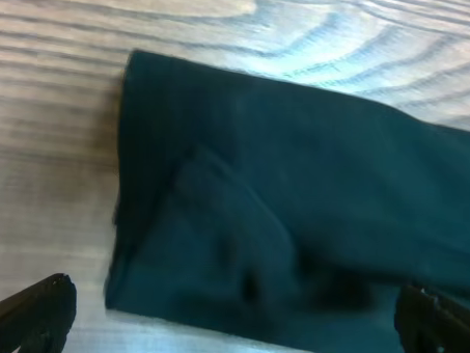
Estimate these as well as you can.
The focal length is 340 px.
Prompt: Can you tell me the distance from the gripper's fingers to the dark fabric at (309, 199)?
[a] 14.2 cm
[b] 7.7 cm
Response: b

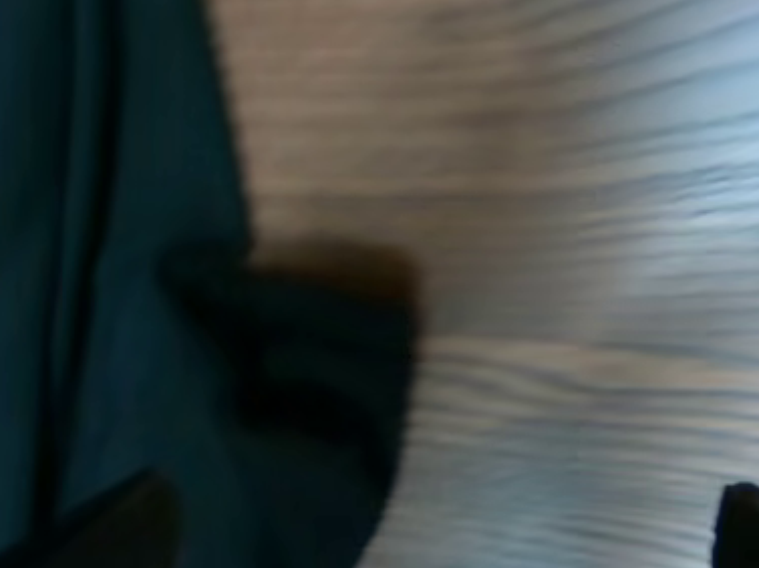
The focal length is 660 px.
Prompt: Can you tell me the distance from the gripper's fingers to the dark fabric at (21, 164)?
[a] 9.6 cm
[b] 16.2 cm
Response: b

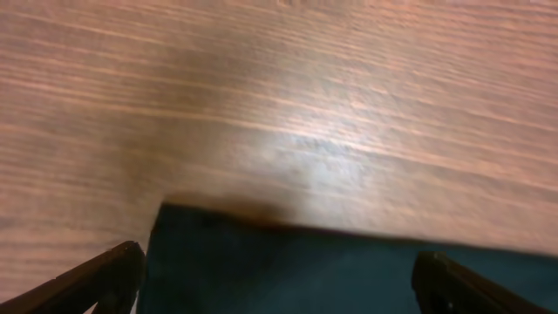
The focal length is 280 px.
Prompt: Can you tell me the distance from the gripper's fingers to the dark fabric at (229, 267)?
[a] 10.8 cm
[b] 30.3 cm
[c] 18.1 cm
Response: a

